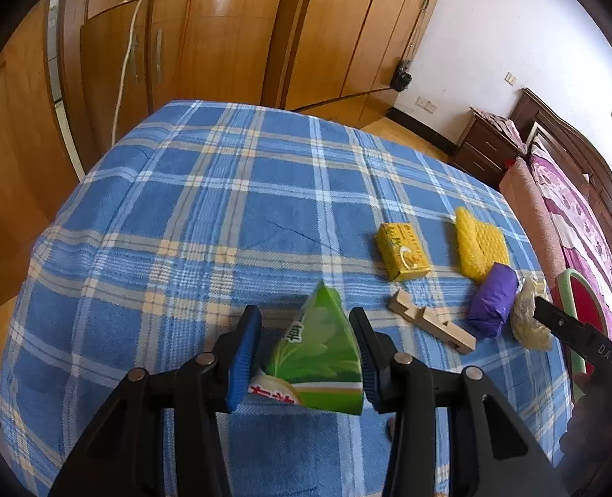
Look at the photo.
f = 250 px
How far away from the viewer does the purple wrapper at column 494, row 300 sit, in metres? About 0.140 m
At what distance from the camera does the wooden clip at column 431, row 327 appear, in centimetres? About 13.8 cm
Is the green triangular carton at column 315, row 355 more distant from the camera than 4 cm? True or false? True
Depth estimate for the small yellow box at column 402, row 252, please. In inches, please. About 6.1 in
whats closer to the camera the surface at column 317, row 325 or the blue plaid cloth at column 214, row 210 The surface at column 317, row 325
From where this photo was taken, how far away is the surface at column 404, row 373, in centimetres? About 6.9 cm
